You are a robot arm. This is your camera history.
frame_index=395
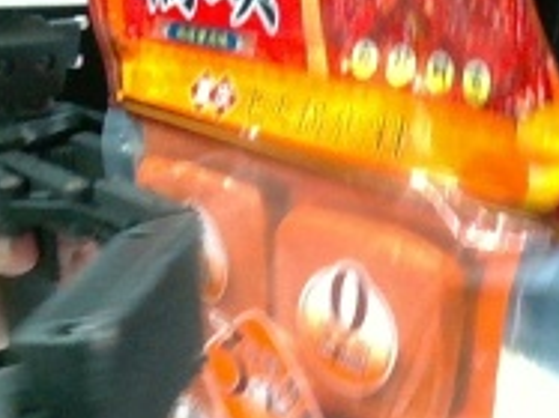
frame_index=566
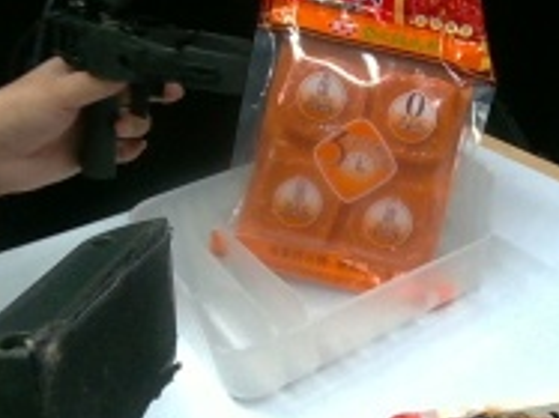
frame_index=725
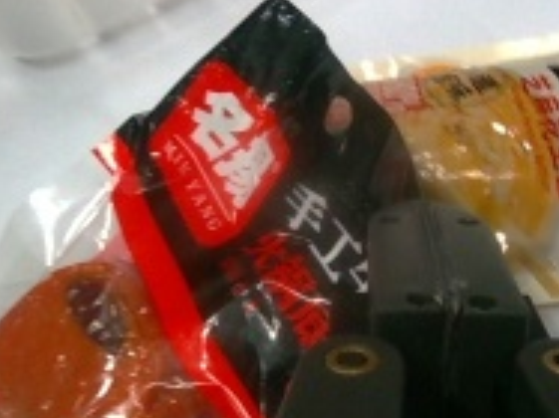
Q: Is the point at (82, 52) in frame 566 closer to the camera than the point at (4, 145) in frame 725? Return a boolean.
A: false
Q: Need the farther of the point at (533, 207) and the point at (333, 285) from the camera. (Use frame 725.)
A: the point at (533, 207)
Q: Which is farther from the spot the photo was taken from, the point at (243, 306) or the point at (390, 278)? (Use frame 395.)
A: the point at (243, 306)
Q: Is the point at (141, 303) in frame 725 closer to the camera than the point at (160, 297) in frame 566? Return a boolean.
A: false
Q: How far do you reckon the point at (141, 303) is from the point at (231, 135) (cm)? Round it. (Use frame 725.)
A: 4 centimeters
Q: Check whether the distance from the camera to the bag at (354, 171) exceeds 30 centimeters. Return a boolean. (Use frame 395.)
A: false
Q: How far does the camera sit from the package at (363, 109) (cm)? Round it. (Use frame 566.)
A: 47 centimeters
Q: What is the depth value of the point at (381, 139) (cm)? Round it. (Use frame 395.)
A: 18 centimeters
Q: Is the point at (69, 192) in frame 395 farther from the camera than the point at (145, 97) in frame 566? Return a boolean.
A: false
